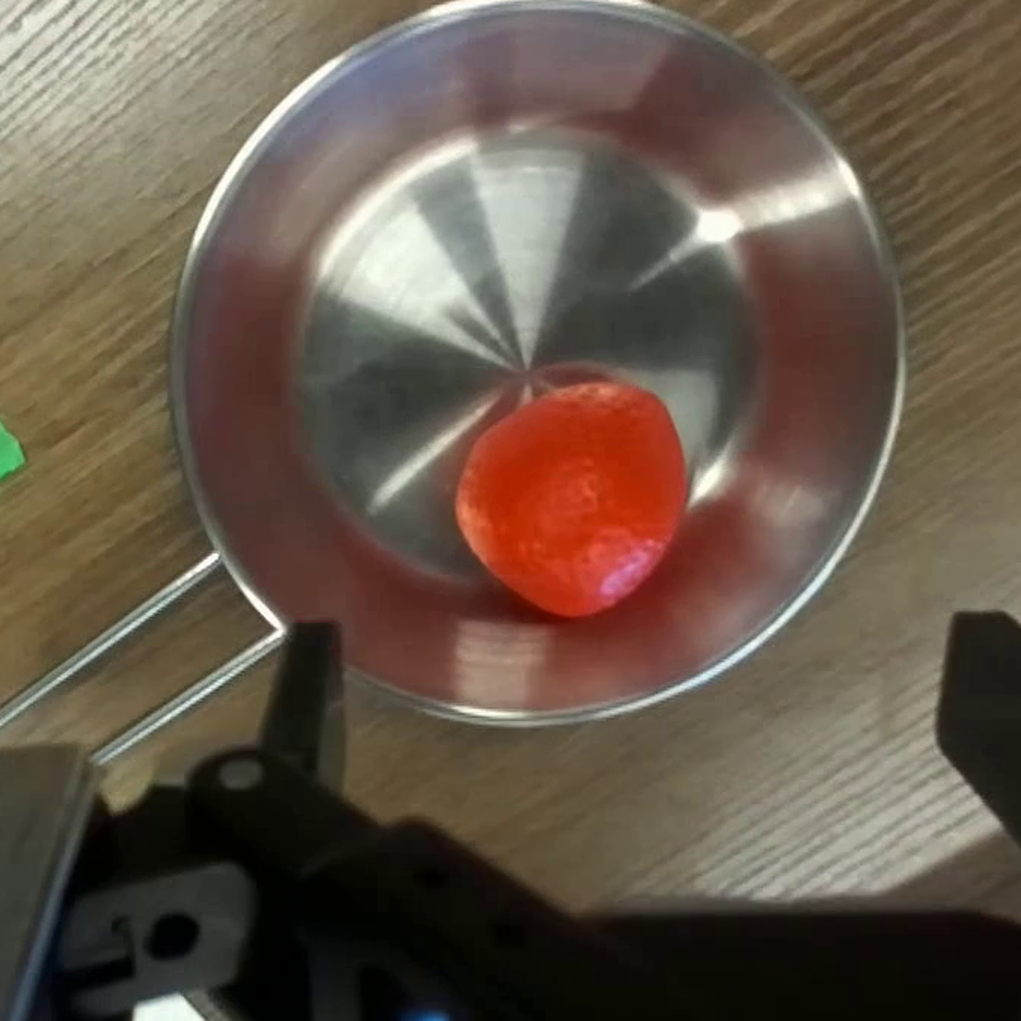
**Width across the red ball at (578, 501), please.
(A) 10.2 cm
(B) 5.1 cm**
B

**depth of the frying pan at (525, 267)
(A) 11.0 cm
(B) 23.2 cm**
B

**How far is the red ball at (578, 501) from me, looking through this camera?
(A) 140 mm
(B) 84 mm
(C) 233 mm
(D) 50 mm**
C

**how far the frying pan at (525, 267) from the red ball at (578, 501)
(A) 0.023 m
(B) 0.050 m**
B

